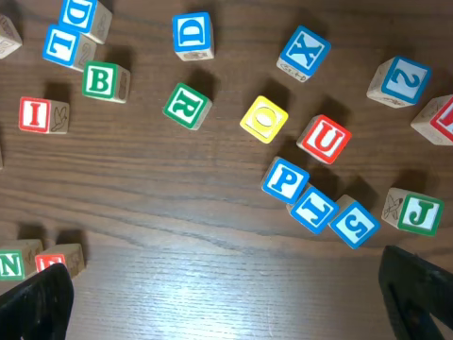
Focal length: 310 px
Aligning the TCP with the yellow block at pixel 265,118 requires a shift to the right.
The lateral and vertical move bringing the gripper in line with the blue block at pixel 307,48 is 7 centimeters right and 6 centimeters up.
To point right at the green cube at pixel 187,108, the image-frame shift for the gripper is up.
The fingertips would draw even with the green cube at pixel 187,108 after a forward move of 18 centimeters.
